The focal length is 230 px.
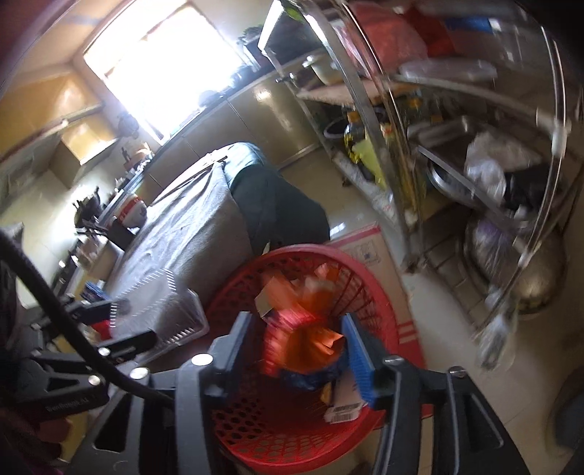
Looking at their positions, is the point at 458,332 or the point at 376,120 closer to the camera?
the point at 376,120

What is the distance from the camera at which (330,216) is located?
110.9 centimetres

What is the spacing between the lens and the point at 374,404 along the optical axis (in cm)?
6.3

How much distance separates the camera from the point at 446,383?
6.0 cm

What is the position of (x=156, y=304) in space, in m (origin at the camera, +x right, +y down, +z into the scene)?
(-0.107, 0.036, 0.147)

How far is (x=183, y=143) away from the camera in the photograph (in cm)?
137.6

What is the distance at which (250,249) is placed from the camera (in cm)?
29.3

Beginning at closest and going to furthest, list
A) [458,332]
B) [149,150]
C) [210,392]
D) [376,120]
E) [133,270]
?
[210,392], [376,120], [133,270], [458,332], [149,150]

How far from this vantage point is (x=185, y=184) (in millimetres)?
602

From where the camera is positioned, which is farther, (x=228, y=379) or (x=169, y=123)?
(x=169, y=123)

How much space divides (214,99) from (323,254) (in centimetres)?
174.5

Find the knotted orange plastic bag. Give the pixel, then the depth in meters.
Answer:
[310, 329], 0.124 meters

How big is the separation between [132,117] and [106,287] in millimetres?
1977

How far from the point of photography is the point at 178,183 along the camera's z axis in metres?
0.673

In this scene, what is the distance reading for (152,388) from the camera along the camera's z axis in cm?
5.8

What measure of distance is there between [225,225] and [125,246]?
2.075 feet

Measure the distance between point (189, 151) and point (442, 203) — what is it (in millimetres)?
1656

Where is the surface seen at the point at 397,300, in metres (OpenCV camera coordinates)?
(0.143, 0.060, 0.290)
